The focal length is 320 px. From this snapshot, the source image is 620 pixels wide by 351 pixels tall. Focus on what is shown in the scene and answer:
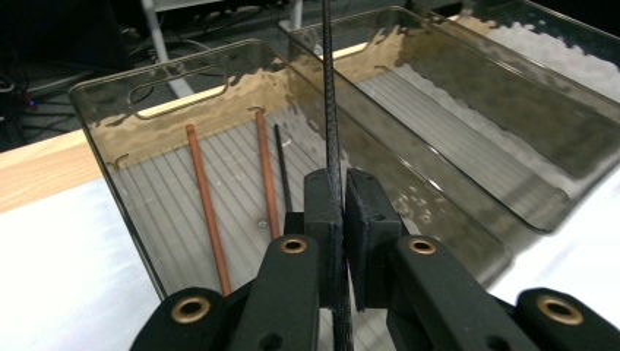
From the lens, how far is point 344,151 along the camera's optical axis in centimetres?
25.0

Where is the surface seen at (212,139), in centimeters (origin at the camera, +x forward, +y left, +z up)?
(30.2, 9.3, 3.4)

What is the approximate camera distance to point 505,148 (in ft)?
1.070

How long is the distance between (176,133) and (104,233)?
104mm

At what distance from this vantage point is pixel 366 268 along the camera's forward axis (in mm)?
79

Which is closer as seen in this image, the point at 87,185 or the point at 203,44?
the point at 87,185

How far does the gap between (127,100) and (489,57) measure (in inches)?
13.13

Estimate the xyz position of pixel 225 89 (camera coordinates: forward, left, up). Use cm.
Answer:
(29.9, 7.9, 8.1)

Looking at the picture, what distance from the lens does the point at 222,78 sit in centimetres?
29.0

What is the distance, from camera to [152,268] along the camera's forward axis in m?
0.146

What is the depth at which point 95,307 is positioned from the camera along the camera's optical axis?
7.96 inches

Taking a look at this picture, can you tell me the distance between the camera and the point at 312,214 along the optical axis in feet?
0.268

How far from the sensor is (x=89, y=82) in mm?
228

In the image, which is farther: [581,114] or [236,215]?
[581,114]

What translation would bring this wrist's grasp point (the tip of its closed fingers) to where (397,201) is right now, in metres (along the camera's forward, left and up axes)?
(0.108, -0.051, -0.010)

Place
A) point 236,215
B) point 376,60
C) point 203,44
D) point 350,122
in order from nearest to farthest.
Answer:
point 350,122, point 236,215, point 376,60, point 203,44

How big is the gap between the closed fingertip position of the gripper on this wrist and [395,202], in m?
0.122

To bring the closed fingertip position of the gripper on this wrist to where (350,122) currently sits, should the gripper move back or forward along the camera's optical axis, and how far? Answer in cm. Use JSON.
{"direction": "forward", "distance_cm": 11.7}

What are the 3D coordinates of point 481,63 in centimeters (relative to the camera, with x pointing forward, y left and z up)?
(31.8, -17.3, 11.3)

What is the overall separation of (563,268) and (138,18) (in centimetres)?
175.7

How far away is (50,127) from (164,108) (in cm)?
126.0

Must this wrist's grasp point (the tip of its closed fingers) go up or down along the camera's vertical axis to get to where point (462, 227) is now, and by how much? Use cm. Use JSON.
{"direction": "down", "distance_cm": 2.3}

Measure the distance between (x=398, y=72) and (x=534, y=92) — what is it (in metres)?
0.156

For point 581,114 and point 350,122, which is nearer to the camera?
point 350,122

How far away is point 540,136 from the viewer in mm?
305

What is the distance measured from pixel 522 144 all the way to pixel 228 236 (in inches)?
11.74

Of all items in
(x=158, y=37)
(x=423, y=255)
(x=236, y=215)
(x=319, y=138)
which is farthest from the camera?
(x=158, y=37)
